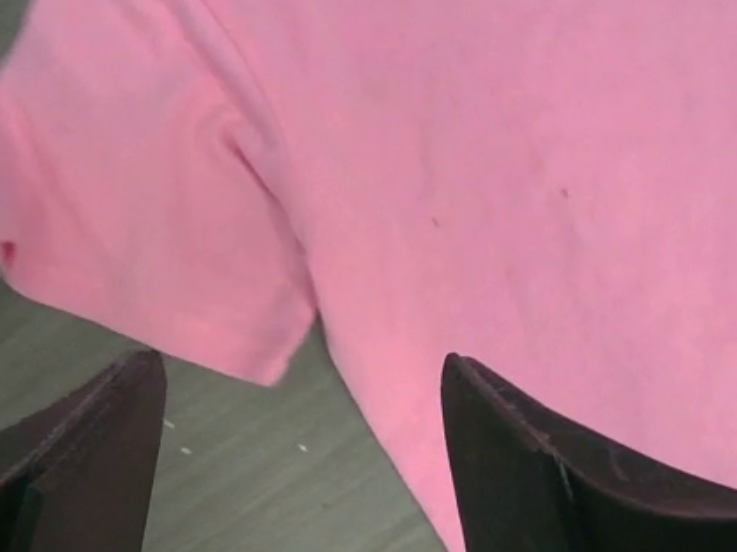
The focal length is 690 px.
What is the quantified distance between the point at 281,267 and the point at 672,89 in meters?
0.199

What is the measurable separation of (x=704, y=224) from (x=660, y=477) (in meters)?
0.280

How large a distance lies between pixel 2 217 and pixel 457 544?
26.0 cm

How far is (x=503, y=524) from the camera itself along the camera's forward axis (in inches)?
4.07

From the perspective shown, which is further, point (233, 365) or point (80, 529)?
point (233, 365)

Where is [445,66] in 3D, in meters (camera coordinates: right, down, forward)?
(0.035, -0.098, 0.326)

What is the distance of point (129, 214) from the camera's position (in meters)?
0.319

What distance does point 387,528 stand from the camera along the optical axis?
12.90 inches

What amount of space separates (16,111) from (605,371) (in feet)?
0.995

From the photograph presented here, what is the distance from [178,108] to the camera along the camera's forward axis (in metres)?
0.319

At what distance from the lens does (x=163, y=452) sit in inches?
12.74

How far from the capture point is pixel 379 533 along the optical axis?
1.075 feet

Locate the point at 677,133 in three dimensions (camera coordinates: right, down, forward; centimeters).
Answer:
(14.3, -6.6, 33.0)

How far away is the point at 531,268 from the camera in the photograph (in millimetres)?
328

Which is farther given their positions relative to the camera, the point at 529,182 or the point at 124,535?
the point at 529,182

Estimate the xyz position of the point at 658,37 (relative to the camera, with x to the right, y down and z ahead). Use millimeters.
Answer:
(134, -110, 329)

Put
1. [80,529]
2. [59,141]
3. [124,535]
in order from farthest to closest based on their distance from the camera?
[59,141]
[124,535]
[80,529]

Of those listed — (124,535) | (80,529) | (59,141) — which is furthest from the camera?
(59,141)

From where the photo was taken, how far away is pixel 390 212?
32.5cm

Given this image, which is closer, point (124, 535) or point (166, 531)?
point (124, 535)

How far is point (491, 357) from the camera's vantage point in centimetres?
32.8

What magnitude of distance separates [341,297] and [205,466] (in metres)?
0.103

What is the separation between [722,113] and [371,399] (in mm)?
209
